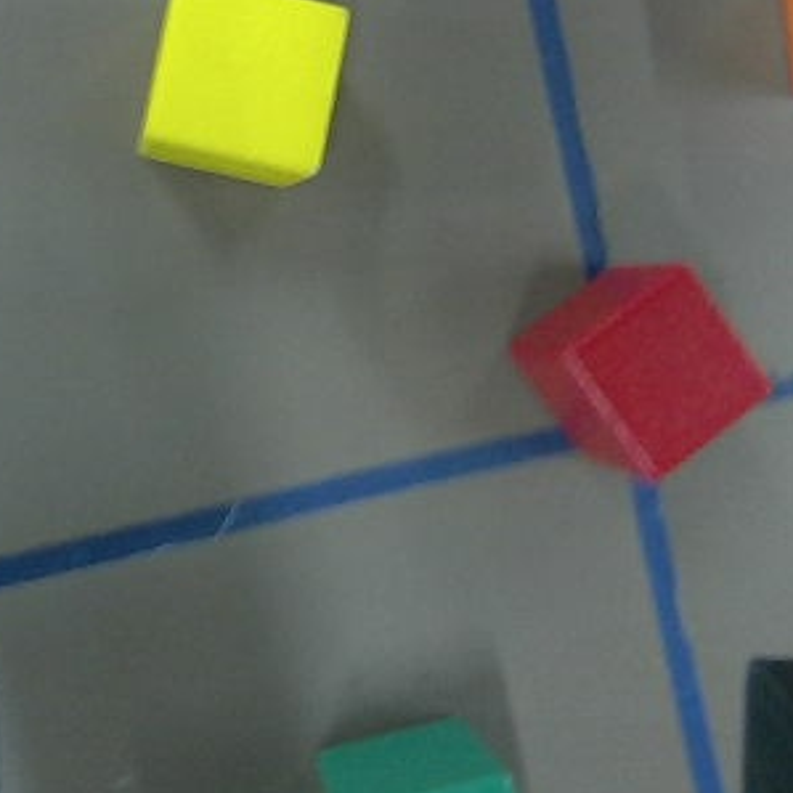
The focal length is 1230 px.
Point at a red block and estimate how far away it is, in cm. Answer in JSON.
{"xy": [643, 369], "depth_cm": 35.9}
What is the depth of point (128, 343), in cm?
38.6
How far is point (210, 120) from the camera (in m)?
0.34
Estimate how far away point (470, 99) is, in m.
0.40
